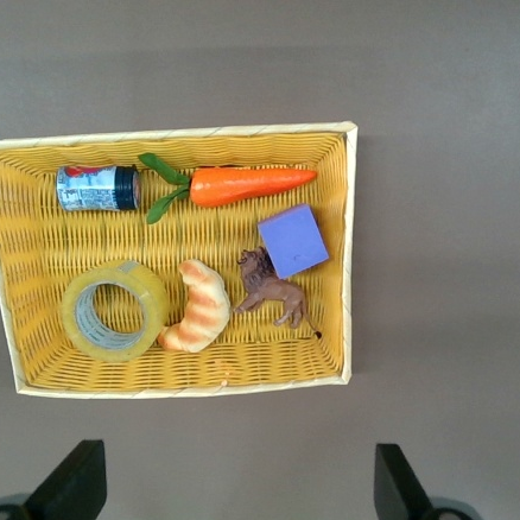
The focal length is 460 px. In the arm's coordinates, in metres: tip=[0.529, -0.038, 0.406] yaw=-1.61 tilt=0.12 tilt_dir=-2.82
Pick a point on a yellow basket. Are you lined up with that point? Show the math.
Yellow basket: pixel (348, 249)
Where the gripper would land: (247, 263)
Error right in the image ≈ 0.109 m
Error up in the image ≈ 0.019 m
Image right, in the arm's axes = (cos(yaw), sin(yaw)) = (cos(-1.61), sin(-1.61)) = (-0.039, -0.999)
Image up, in the arm's axes = (-sin(yaw), cos(yaw)) = (0.999, -0.039)
Move = error right · image right + error up · image up = 0.109 · (-0.039, -0.999) + 0.019 · (0.999, -0.039) = (0.015, -0.110) m
Goal = tip + move = (0.529, -0.038) + (0.015, -0.110) = (0.544, -0.148) m
Length of the move = √(0.015² + (-0.110)²) = 0.111 m
Lined up (within 0.02 m)? 0.111 ≥ 0.02, so no
